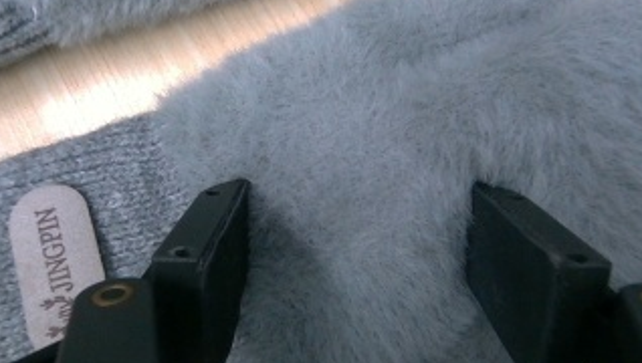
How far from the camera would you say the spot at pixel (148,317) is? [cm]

5.6 cm

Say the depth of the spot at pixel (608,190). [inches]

3.5 in

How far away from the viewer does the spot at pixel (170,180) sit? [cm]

10.0 cm

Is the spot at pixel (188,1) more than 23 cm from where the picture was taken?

no

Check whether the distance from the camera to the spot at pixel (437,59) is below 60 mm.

no

